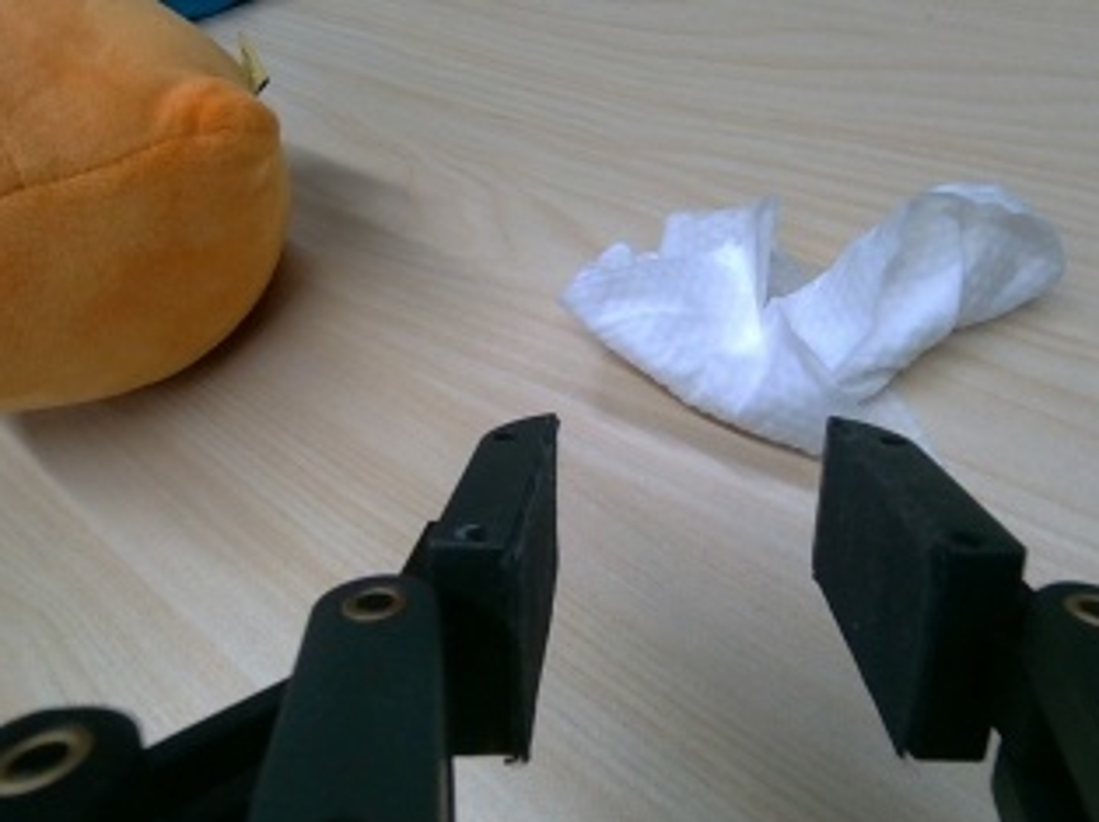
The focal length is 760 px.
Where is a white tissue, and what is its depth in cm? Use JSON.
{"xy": [778, 348], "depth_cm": 16.3}
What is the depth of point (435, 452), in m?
0.190
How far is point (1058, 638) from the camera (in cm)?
6.2
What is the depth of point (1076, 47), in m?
0.232
